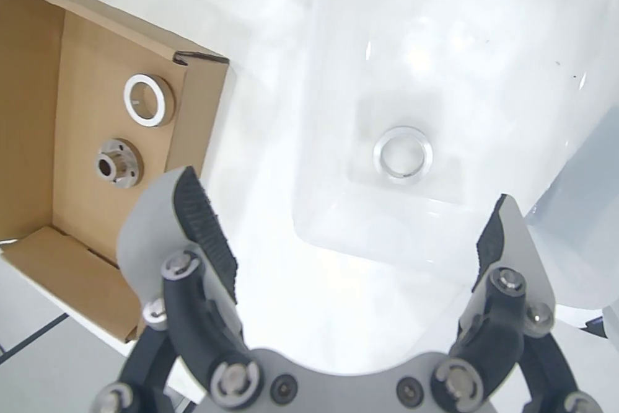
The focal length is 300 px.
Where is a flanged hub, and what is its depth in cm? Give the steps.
Location: (119, 163)
Edge pixels: (119, 138), (119, 188)
Span in the image = 188 - 138 = 50 px
True span ≈ 5.6 cm
Distance from the camera = focal length · true span / span in the image = 300 · 5.6 / 50 = 33.6 cm
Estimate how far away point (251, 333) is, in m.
0.362
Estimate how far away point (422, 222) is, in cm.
26.9
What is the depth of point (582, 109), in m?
0.218
